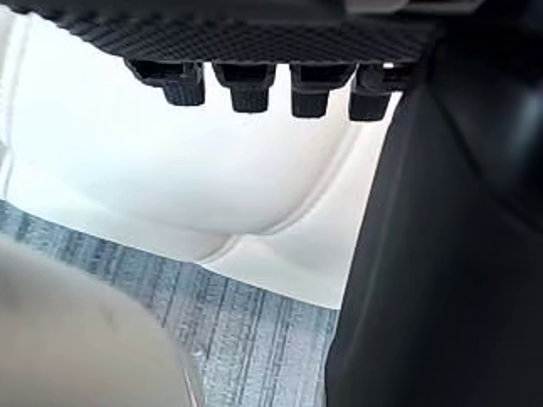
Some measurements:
Q: which is deeper the surface at (14, 101) or the surface at (414, 379)
Format: JSON
A: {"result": "surface at (14, 101)"}
Q: Depth to the surface at (29, 375), please. I need it in mm. Format: JSON
A: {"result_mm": 75}
Q: Estimate the distance from the camera to the surface at (289, 12). I need it in mm. Format: JSON
A: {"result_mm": 56}
Q: Tell me if the surface at (110, 138) is farther away than the surface at (372, 280). Format: JSON
A: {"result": true}
Q: How far does the surface at (471, 311) lie from the point of view of this shot (mm)? Format: JSON
A: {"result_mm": 55}
